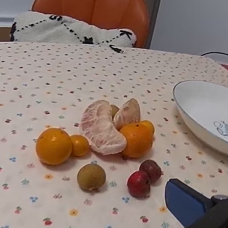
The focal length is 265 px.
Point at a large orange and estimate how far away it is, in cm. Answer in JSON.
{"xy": [53, 146], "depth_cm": 25.4}
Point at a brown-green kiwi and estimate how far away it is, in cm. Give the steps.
Position in the image: (91, 177)
Opposite edges: (80, 188), (101, 167)
Apparent span = √((101 - 80)² + (188 - 167)²) = 30 px
Actual span ≈ 2.8 cm
Depth = focal length · actual span / apparent span = 265 · 2.8 / 30 = 24.7 cm
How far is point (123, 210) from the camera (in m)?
0.234
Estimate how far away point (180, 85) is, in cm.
40.3
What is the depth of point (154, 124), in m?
0.364
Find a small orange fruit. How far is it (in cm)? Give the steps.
Position in the image: (80, 145)
Opposite edges: (79, 134), (81, 156)
Apparent span = √((81 - 79)² + (156 - 134)²) = 22 px
Actual span ≈ 2.4 cm
Depth = focal length · actual span / apparent span = 265 · 2.4 / 22 = 28.9 cm
